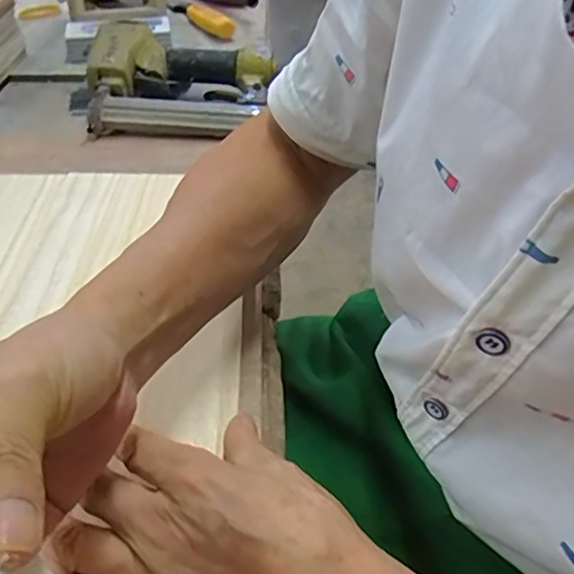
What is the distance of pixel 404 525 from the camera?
31.7 cm

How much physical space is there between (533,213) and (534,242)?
0.013 meters

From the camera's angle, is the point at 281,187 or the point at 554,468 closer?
the point at 554,468

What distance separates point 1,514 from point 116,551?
8.6cm

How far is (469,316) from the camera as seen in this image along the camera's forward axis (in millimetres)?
221

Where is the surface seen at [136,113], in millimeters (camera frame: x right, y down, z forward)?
(-147, -169, 592)

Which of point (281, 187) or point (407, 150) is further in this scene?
point (281, 187)

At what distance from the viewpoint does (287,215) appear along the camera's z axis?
0.361 metres

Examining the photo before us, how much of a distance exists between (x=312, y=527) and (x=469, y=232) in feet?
0.410

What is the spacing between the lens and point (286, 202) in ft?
1.190

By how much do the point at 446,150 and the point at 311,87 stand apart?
0.132 meters

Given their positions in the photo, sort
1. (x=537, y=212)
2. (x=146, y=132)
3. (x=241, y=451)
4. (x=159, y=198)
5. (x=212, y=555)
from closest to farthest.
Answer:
(x=537, y=212), (x=212, y=555), (x=241, y=451), (x=159, y=198), (x=146, y=132)

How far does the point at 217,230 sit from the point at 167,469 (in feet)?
0.430

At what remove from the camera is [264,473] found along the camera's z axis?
0.250m

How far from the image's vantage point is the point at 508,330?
0.214 m

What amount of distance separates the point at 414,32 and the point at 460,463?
0.193 m

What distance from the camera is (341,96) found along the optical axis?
12.67 inches

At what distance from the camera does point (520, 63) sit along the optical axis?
0.653 ft

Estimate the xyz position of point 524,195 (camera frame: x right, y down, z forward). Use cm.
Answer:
(8.0, -3.1, 20.4)

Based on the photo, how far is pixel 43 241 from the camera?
1.452ft

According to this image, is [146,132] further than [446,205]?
Yes

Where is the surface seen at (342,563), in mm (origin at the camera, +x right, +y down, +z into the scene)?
(20, 99, 217)

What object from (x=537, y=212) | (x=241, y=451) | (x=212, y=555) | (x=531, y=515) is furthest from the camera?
(x=241, y=451)
